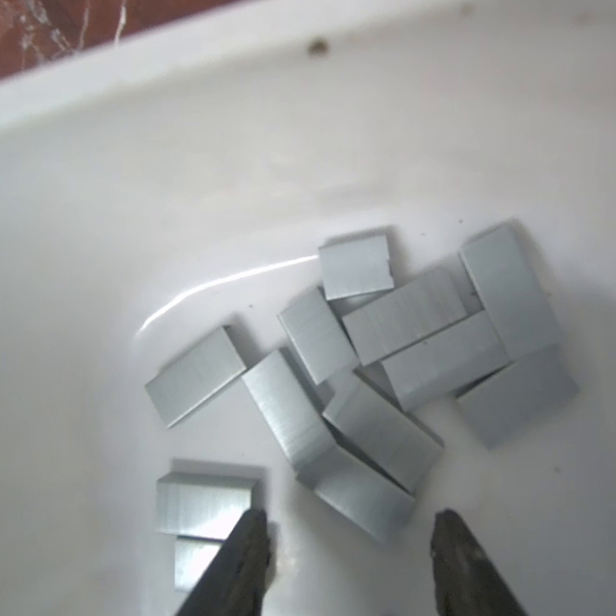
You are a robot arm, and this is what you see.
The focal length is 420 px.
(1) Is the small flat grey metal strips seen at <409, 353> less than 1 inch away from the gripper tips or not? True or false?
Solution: False
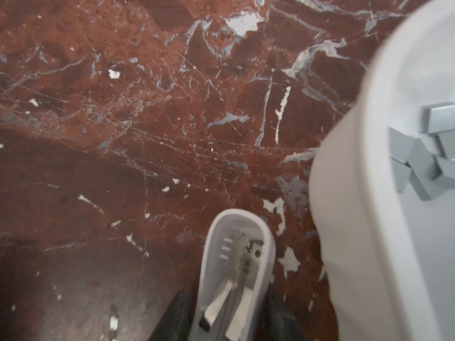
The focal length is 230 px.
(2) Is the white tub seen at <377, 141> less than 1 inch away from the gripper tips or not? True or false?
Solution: False
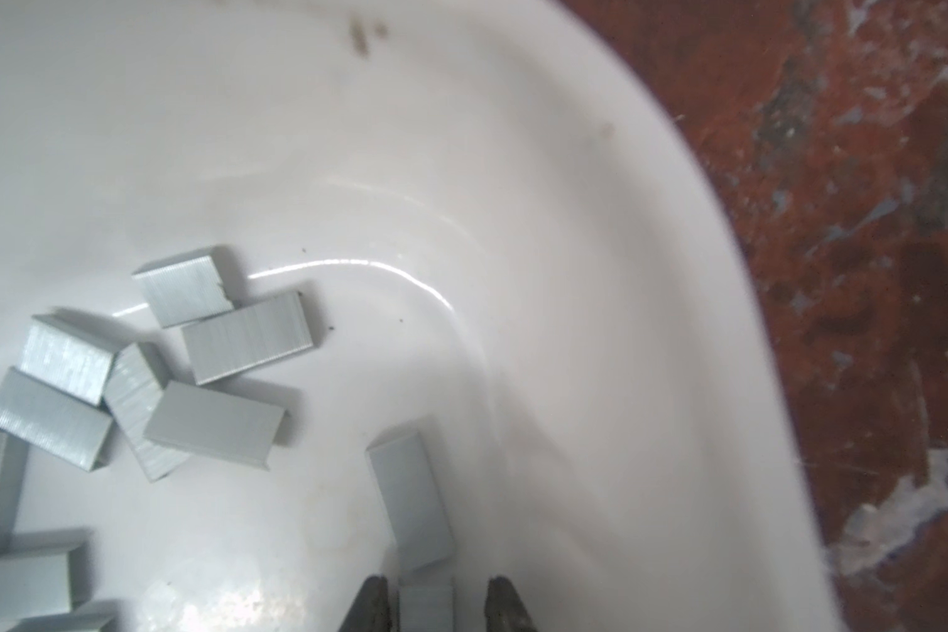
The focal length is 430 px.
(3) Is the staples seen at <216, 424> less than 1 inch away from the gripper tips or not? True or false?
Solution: False
